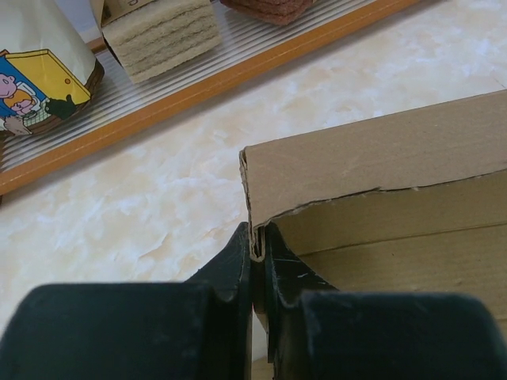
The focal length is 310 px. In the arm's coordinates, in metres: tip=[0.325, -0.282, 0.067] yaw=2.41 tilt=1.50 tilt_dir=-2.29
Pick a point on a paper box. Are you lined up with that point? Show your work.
Paper box: at (417, 181)
Going straight down, the gripper lands at: (259, 230)
Gap right in the image ≈ 0.059 m
Gap up in the image ≈ -0.014 m, ignoring height (the point only appears above the landing spot because of the viewpoint)
Image right, in the arm's axes = (cos(yaw), sin(yaw)) = (cos(2.41), sin(2.41)) = (-0.744, 0.668)
Image up, in the arm's axes = (-sin(yaw), cos(yaw)) = (-0.668, -0.744)
Move = gap right × image right + gap up × image up = 0.059 × (-0.744, 0.668) + (-0.014) × (-0.668, -0.744) = (-0.035, 0.050) m
New position = tip + move = (0.325, -0.282) + (-0.035, 0.050) = (0.290, -0.232) m
Length of the move = √((-0.035)² + 0.050²) = 0.061 m
Lined up (within 0.02 m)? 0.061 ≥ 0.02, so no
